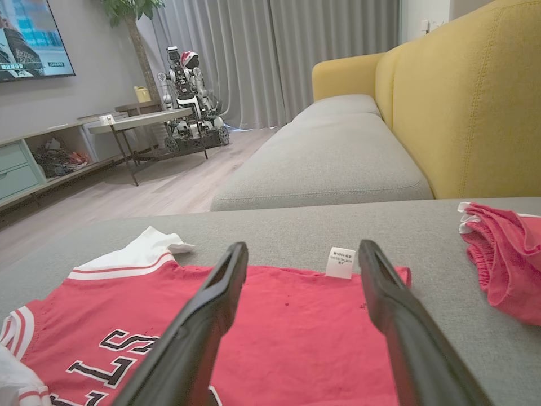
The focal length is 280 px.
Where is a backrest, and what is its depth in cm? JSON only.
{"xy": [522, 83], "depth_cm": 44.8}
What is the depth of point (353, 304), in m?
0.258
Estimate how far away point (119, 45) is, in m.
3.074
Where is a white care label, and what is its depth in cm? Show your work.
Position in the image: (339, 268)
Edges: (338, 277), (342, 248)
Apparent size = √((342 − 338)² + (277 − 248)²) = 29 px
Actual size ≈ 3.0 cm
Distance = focal length × actual size ÷ apparent size = 280 × 3.0 ÷ 29 = 29.0 cm
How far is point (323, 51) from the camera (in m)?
3.322
